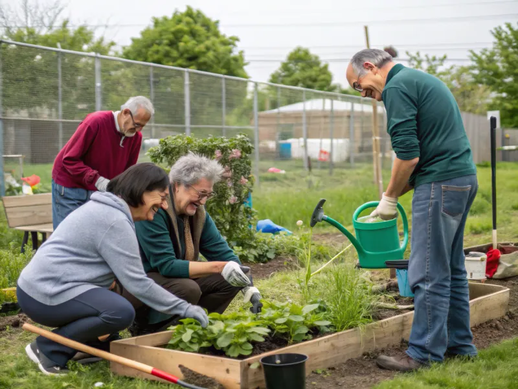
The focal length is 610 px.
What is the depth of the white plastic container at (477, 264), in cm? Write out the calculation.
Edge pixels: (475, 251), (475, 280)
Physical size ≈ 24.4 cm
Size in the image = 280 − 251 = 29 px
Depth = focal length × physical size ÷ size in the image = 610 × 24.4 ÷ 29 = 513.2 cm
